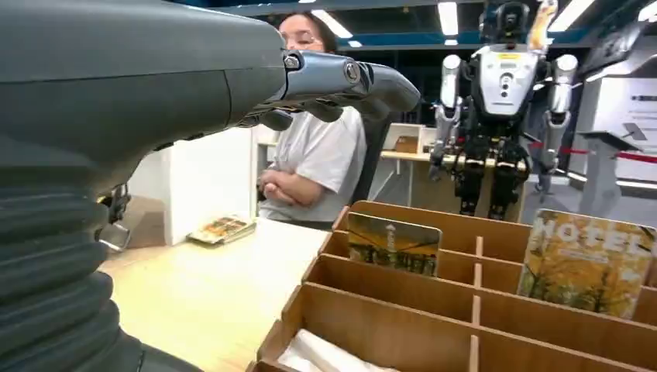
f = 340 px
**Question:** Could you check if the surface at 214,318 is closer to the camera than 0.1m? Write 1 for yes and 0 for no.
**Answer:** 0

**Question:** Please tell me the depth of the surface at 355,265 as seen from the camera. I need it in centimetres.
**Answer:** 21.9cm

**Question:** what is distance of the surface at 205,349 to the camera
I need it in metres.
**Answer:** 0.300m

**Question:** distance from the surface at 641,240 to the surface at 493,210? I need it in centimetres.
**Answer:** 217.8cm

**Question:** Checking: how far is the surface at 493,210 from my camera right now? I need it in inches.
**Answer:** 84.8in

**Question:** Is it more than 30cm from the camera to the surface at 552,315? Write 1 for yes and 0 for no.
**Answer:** 0

